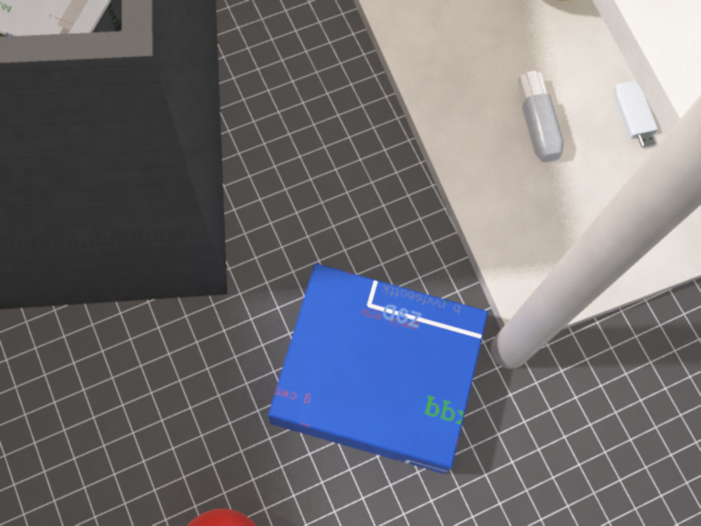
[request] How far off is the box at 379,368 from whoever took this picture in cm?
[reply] ~40 centimeters
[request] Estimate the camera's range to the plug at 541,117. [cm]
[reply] ~45 centimeters
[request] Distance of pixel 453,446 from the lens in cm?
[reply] ~39 centimeters
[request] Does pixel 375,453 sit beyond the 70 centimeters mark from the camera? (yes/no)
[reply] no
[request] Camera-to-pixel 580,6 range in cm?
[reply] ~49 centimeters
